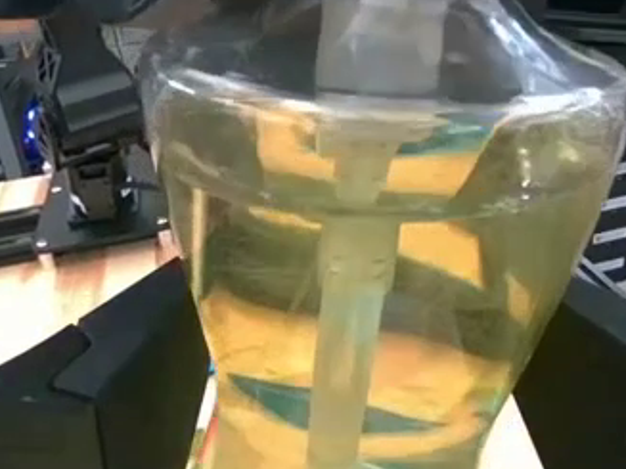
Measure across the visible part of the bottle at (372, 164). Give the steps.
True span ≈ 5.4 cm
Opposite edges: (157, 164), (615, 164)
Span in pixels = 615 - 157 = 458 px
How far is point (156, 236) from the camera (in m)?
0.56
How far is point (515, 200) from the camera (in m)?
0.07
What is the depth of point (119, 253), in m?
0.56
